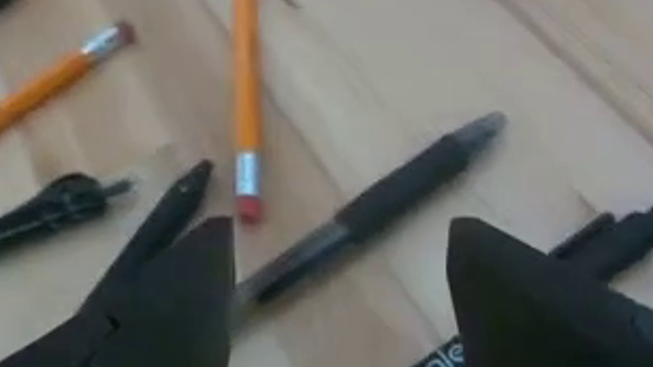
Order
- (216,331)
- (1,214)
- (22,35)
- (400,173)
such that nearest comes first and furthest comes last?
(216,331)
(400,173)
(1,214)
(22,35)

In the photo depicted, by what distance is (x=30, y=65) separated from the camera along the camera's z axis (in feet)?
0.79

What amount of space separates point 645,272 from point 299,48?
0.389 feet

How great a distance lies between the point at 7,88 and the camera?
9.28 inches

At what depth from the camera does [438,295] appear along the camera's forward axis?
0.586 feet

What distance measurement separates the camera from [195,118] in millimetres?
217

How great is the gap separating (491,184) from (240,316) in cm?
7.6

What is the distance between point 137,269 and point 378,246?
2.58 inches

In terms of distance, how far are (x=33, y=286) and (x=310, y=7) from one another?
0.409ft

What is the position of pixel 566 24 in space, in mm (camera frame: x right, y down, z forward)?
(73, -49, 213)

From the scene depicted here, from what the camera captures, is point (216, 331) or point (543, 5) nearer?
point (216, 331)

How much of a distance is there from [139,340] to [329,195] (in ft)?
0.43

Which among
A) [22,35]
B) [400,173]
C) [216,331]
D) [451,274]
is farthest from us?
[22,35]

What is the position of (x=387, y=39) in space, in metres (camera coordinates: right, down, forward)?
(0.019, -0.046, 0.221)

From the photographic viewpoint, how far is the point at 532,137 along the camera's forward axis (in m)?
0.20

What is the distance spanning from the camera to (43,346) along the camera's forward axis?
0.07 m

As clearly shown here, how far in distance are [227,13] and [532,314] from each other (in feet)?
0.59

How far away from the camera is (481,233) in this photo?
0.10 metres

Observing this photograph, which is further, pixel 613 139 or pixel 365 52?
pixel 365 52

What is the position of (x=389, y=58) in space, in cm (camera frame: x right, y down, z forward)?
(1.9, -3.9, 21.7)

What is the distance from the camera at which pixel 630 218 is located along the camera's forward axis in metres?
0.18

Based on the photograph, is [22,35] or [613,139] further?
[22,35]

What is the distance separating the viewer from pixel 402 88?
211mm
